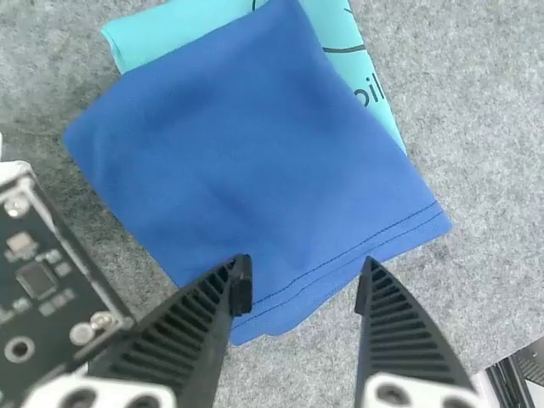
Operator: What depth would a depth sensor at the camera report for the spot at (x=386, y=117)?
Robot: About 26.0 cm.
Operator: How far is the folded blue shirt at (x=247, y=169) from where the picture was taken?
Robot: About 20.7 cm.
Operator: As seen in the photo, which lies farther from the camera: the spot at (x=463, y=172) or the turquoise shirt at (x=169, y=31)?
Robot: The spot at (x=463, y=172).
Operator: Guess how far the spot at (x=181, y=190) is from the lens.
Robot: About 20.1 cm.
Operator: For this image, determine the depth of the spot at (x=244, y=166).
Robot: About 20.7 cm.
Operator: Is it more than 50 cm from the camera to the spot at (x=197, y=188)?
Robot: No.
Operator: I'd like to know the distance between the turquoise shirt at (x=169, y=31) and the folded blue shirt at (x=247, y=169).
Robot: About 8.9 cm.
